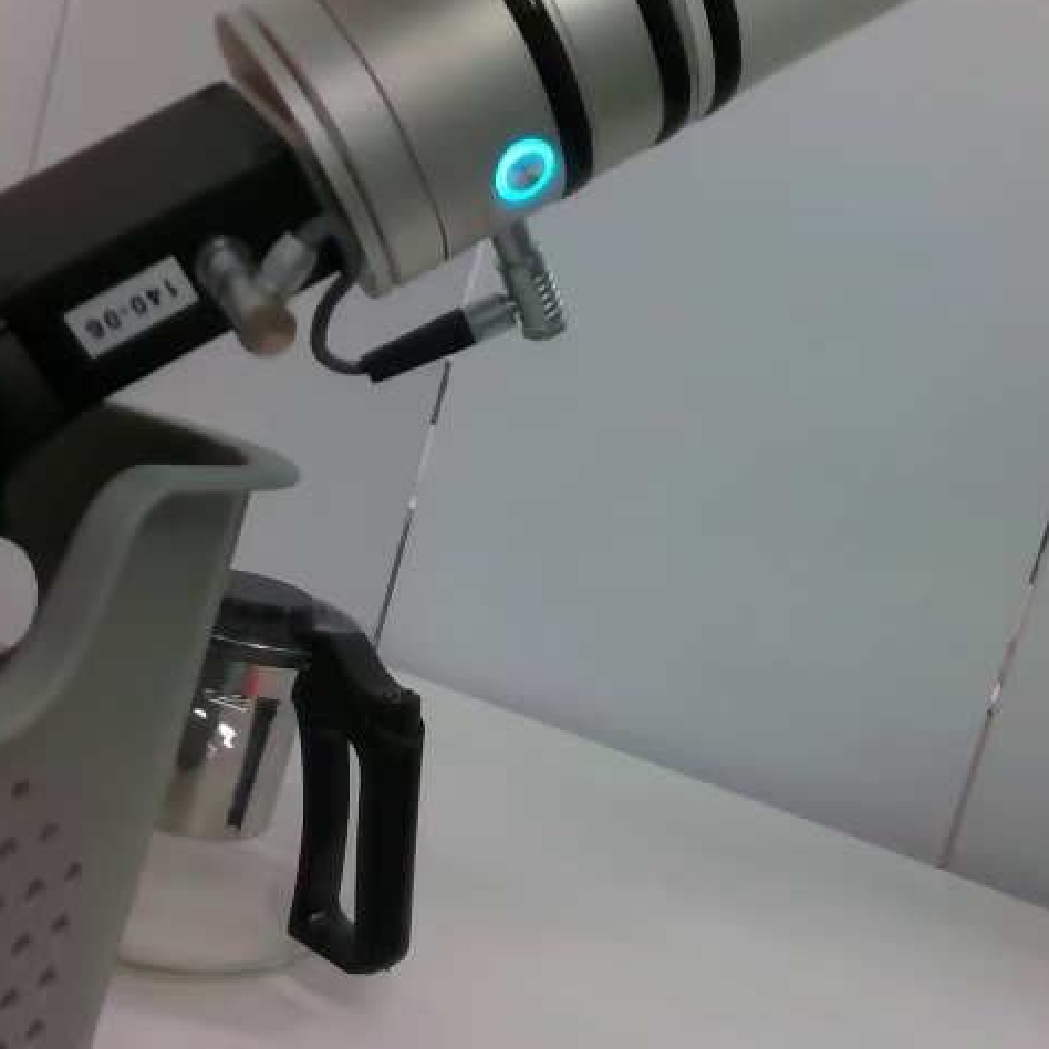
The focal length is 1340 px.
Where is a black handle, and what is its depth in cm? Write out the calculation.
Pixel: (350, 704)
Opposite edges: (355, 972), (359, 631)
Size in the image = √((359 - 355)² + (972 - 631)²) = 341 px
True size ≈ 11.0 cm
Depth = focal length · true size / size in the image = 1340 · 11.0 / 341 = 43.2 cm
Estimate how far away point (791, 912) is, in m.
0.663
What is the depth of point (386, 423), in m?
0.840
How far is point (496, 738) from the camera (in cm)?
80.4
